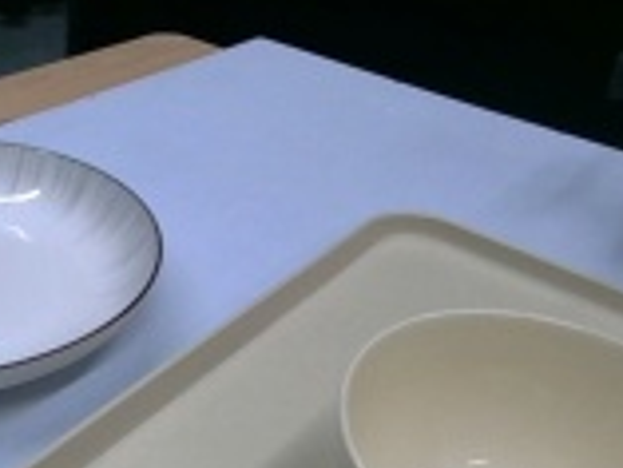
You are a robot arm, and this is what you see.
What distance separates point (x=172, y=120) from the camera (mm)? 552mm.
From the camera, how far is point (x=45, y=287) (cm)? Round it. 36cm.
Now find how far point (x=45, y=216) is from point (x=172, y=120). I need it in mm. 170mm.
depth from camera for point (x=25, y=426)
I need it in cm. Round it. 29cm.
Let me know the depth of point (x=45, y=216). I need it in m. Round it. 0.40m.
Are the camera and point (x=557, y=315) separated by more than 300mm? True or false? True.
